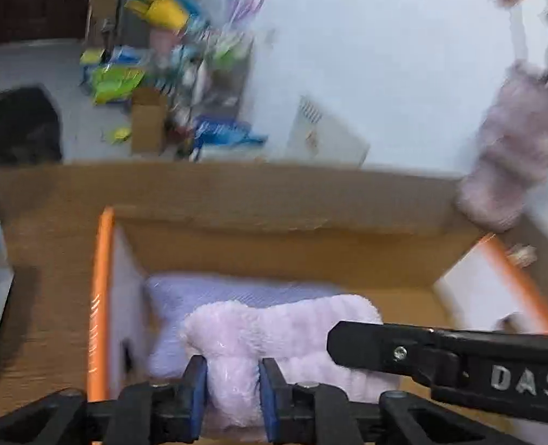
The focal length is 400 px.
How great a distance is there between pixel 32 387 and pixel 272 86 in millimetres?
1602

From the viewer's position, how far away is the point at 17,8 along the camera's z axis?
3092 millimetres

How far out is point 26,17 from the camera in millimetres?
3201

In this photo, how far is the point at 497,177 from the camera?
0.52 meters

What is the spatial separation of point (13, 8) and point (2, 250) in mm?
4365

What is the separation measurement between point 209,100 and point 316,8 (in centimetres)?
76.6

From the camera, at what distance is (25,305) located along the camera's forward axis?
23.6 centimetres

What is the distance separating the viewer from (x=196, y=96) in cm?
186.3

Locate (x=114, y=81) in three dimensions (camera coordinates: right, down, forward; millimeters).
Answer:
(-959, -894, 2262)

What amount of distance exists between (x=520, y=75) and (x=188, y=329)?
0.55 metres

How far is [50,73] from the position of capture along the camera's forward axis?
269.8cm

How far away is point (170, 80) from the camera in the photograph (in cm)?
210.0

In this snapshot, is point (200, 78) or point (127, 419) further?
point (200, 78)

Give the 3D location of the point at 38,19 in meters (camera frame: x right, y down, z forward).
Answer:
(-2.338, -2.193, 3.287)

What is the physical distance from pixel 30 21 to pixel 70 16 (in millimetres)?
433

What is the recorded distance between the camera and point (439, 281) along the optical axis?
1.211 feet

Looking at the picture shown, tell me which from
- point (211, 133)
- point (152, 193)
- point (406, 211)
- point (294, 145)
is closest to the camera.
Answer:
point (152, 193)

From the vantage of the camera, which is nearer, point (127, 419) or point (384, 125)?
point (127, 419)

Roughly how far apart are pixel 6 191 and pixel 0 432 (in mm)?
339

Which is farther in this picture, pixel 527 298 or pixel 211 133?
pixel 211 133

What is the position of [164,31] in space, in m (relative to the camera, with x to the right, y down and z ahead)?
(-0.619, -1.158, 2.167)

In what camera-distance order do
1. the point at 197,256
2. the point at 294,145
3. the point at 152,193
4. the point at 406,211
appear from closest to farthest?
the point at 197,256
the point at 152,193
the point at 406,211
the point at 294,145

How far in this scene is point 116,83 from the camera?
89.08 inches
